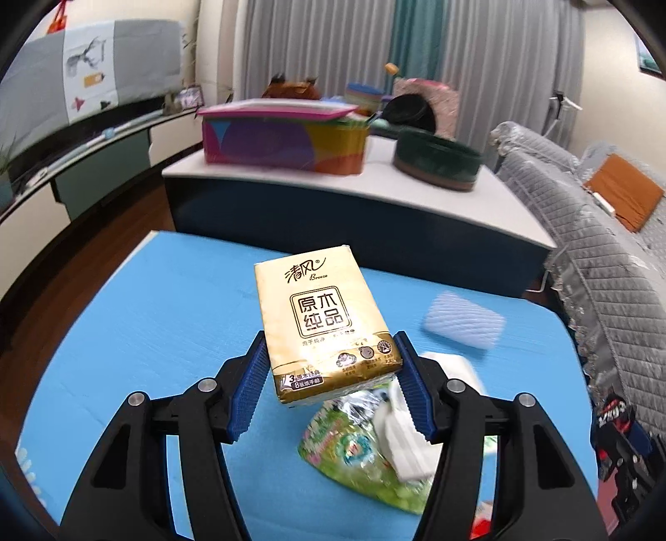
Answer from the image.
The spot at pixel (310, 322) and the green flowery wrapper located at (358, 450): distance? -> 4.8 inches
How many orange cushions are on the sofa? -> There is one orange cushion on the sofa.
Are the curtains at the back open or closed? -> closed
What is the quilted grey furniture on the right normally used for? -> It is normally used for sitting or lounging on.
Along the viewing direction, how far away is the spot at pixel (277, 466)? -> 6.0 inches
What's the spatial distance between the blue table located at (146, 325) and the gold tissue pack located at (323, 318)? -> 9.5 inches
